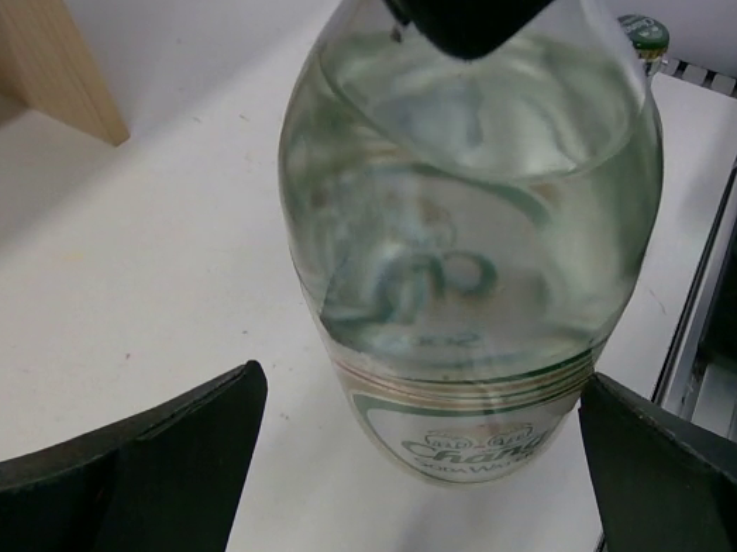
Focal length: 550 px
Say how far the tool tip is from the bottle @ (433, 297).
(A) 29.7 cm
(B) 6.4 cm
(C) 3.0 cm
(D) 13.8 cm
(B) 6.4 cm
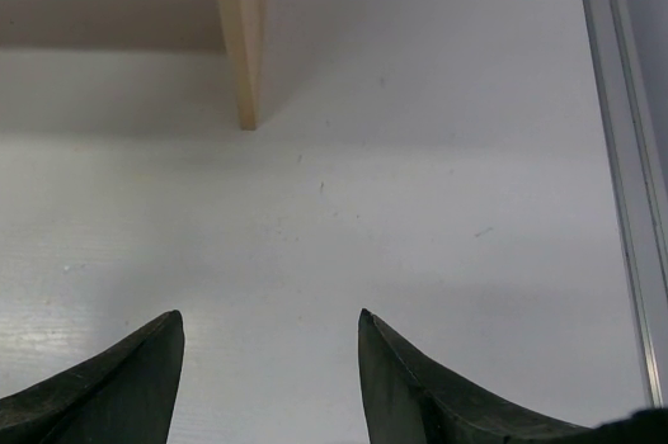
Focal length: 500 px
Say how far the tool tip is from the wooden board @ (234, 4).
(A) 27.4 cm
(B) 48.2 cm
(A) 27.4 cm
